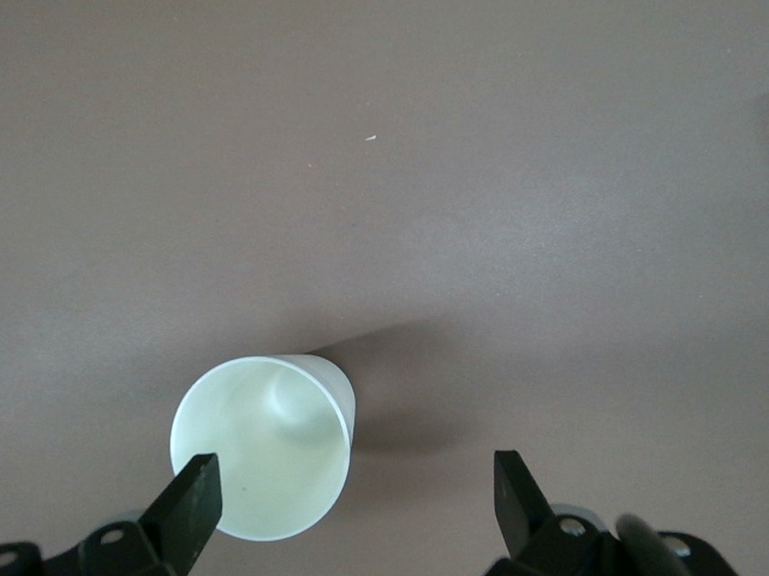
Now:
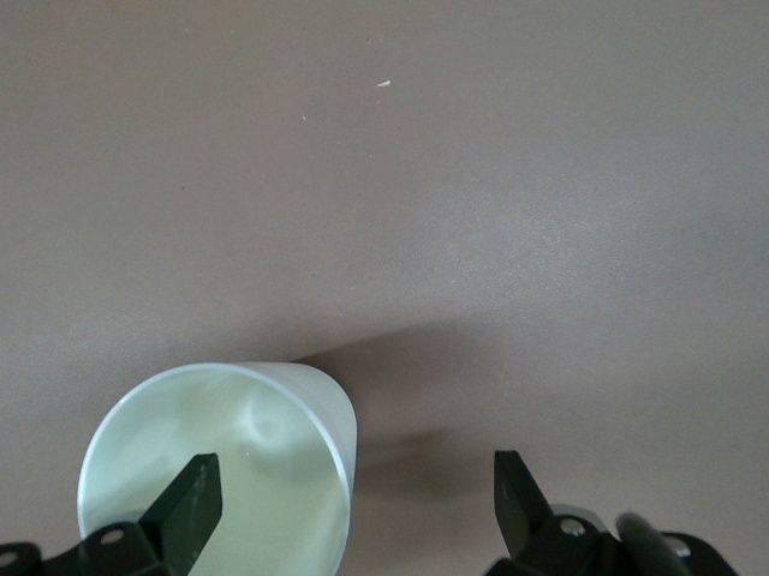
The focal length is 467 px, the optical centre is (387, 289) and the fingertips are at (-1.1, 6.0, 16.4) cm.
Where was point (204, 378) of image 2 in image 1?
[242, 368]
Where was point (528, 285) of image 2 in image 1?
[506, 284]
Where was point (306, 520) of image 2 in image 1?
[319, 468]
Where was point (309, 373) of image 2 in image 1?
[321, 363]
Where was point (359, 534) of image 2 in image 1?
[358, 481]
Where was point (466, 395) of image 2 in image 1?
[454, 375]
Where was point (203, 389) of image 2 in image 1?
[242, 373]
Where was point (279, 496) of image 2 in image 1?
[298, 452]
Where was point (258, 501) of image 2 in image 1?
[283, 455]
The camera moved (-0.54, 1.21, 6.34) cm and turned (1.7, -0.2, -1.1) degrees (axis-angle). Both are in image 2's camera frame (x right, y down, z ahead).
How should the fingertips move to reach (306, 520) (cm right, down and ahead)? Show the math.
In image 1: (319, 468)
Lens distortion: small
Without the rotation = (319, 468) rotated by (-1.7, 0.2, 1.1) degrees = (316, 483)
Shift in y = 483 - 520 = -37 px
Pixels from centre = 483 - 289 = 194 px
Depth = (focal length * move down - pixels from centre * move ahead) / shift = (467 * 1.21 - 194 * 6.34) / (-37) = (565.07 - 1229.96) / (-37) = -664.89 / (-37) = 18.0 cm
Right of the camera = (x - centre x) * depth / focal length = (306 - 387) * 18.0 / 467 = -3.1 cm
Down from the camera = (y - centre y) * depth / focal length = (520 - 289) * 18.0 / 467 = 8.9 cm
Offset = (right, down, depth) - fingertips = (-3.1, 8.9, 18.0) - (-1.1, 6.0, 16.4) = (-2.0, 2.9, 1.6) cm
If I closed now, would that point be between the fingertips? no
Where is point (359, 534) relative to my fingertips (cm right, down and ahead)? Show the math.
In image 1: (358, 481)
Lens distortion: small
Without the rotation = (358, 481) rotated by (-1.7, 0.2, 1.1) degrees = (355, 497)
Shift in y = 497 - 534 = -37 px
Pixels from centre = 497 - 289 = 208 px
Depth = (focal length * move down - pixels from centre * move ahead) / shift = (467 * 1.21 - 208 * 6.34) / (-37) = (565.07 - 1318.72) / (-37) = -753.65 / (-37) = 20.4 cm
Right of the camera = (x - centre x) * depth / focal length = (359 - 387) * 20.4 / 467 = -1.2 cm
Down from the camera = (y - centre y) * depth / focal length = (534 - 289) * 20.4 / 467 = 10.7 cm
Offset = (right, down, depth) - fingertips = (-1.2, 10.7, 20.4) - (-1.1, 6.0, 16.4) = (-0.1, 4.7, 4.0) cm
If I closed now, would that point be between the fingertips? no
